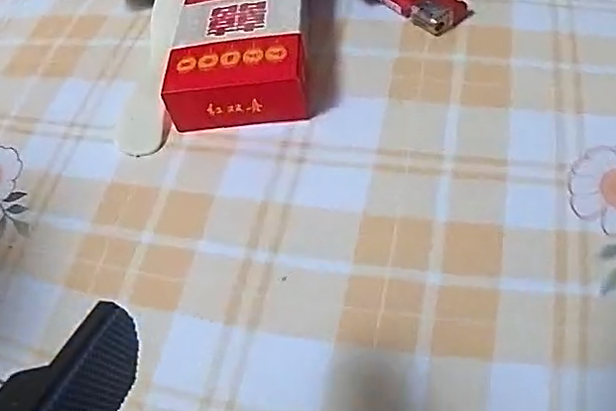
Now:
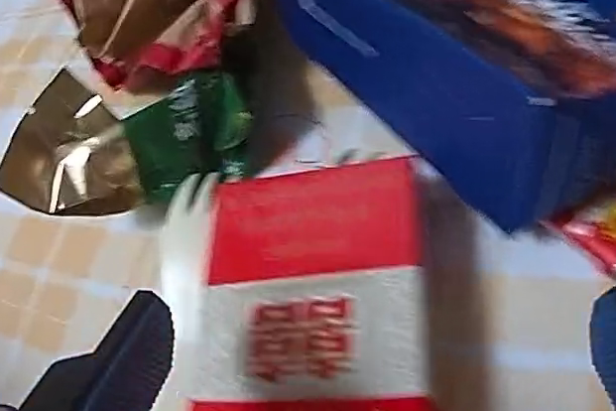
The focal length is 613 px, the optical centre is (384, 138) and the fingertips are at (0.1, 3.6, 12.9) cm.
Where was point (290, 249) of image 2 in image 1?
out of view
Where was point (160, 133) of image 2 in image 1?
out of view
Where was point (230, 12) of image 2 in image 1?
out of view
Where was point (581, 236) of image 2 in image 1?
out of view
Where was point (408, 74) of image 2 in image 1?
out of view
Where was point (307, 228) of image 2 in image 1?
out of view
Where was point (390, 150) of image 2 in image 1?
out of view
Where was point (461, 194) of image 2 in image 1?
out of view
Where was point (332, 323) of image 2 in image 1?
[254, 11]
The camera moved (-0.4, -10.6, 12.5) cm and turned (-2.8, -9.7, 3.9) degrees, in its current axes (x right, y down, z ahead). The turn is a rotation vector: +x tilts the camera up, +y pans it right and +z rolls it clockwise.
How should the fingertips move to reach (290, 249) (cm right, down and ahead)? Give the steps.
In image 1: out of view, so can't triangulate
Estimated depth: about 14.7 cm
Right of the camera = (x - centre x) * depth / focal length = (290 - 384) * 14.7 / 613 = -2.3 cm
Down from the camera = (y - centre y) * depth / focal length = (249 - 138) * 14.7 / 613 = 2.7 cm
Offset = (right, down, depth) - fingertips = (-2.3, 2.7, 14.7) - (0.1, 3.6, 12.9) = (-2.4, -0.9, 1.8) cm
Would the fingertips close on that exact spot? no
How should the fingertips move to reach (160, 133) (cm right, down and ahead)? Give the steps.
In image 1: out of view, so can't triangulate
Estimated depth: about 18.3 cm
Right of the camera: about -7.0 cm
Down from the camera: about -0.1 cm
Offset = (right, down, depth) - fingertips = (-7.0, -0.1, 18.3) - (0.1, 3.6, 12.9) = (-7.1, -3.7, 5.4) cm
Would the fingertips close on that exact spot? no
